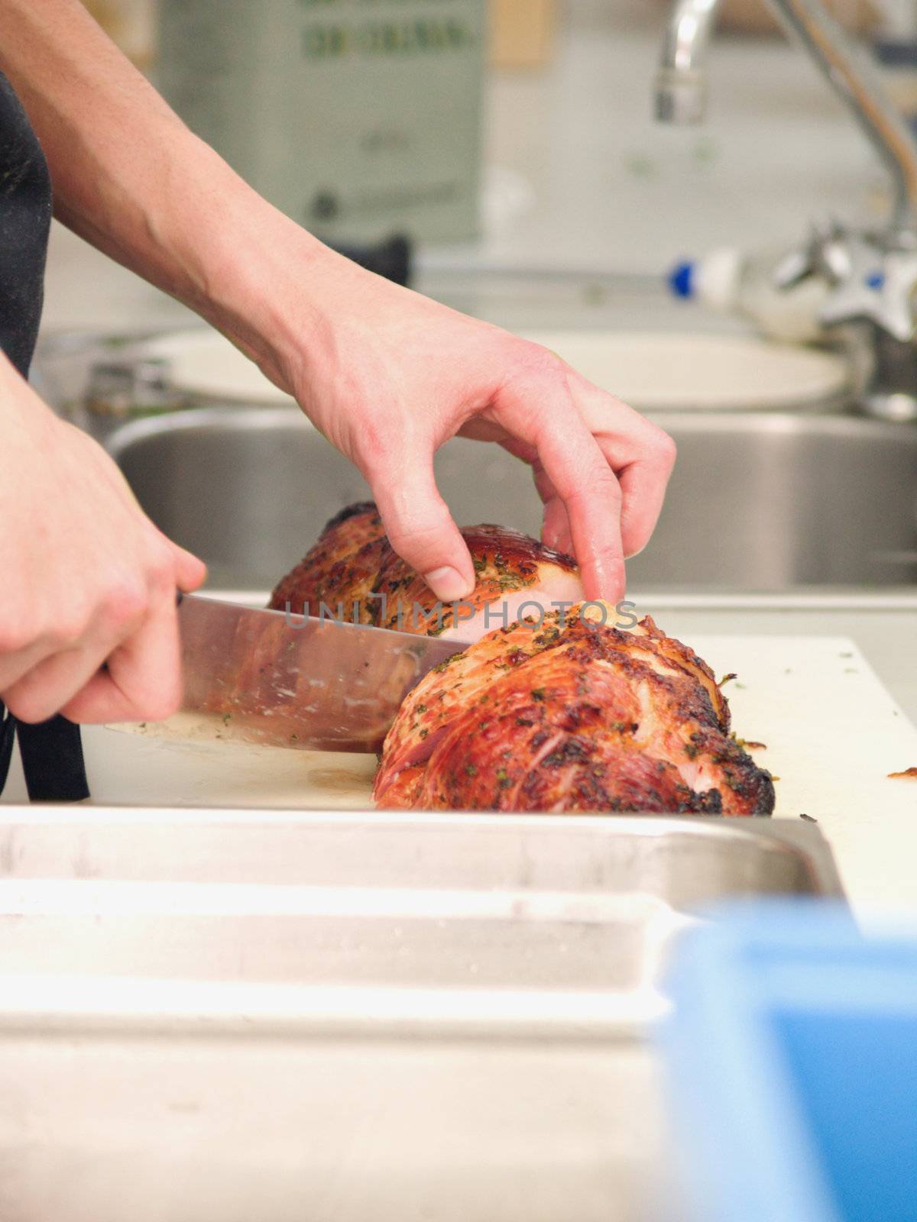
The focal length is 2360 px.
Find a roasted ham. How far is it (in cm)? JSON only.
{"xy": [531, 688], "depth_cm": 91.0}
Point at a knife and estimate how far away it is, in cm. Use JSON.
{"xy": [293, 677], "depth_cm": 98.1}
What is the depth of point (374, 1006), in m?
0.792
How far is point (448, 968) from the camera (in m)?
0.802
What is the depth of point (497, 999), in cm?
79.4
